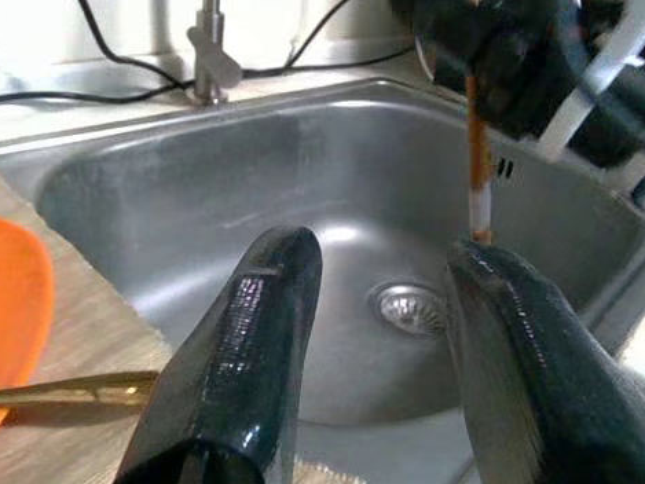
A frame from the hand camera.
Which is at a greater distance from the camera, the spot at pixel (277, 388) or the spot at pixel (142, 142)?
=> Between the spot at pixel (277, 388) and the spot at pixel (142, 142), the one lying at greater depth is the spot at pixel (142, 142).
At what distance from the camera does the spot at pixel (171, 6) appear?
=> By my estimate, the spot at pixel (171, 6) is 55.8 cm from the camera.
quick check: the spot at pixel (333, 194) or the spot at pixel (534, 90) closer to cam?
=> In this photo, of the spot at pixel (333, 194) and the spot at pixel (534, 90), the one closer to the camera is the spot at pixel (534, 90).
